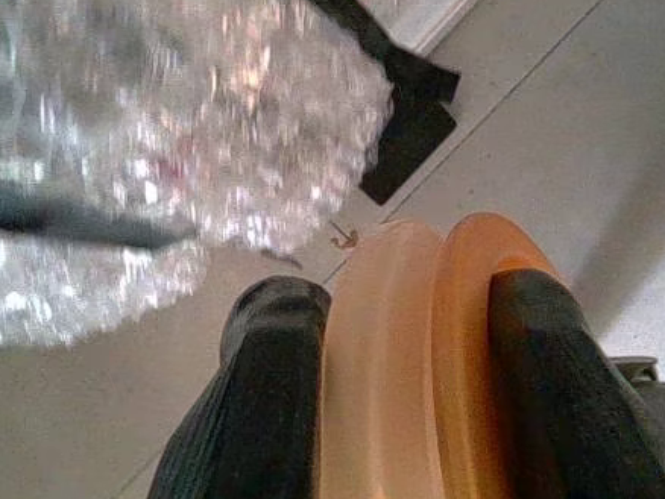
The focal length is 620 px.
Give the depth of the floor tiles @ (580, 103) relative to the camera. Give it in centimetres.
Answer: 55.7cm
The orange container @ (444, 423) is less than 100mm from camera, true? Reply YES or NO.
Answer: YES
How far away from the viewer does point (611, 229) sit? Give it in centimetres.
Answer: 56.3cm
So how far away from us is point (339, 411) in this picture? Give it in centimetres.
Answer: 7.7cm
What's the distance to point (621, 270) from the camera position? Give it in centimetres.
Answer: 56.4cm
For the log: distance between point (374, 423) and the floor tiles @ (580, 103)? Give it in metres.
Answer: 0.553m
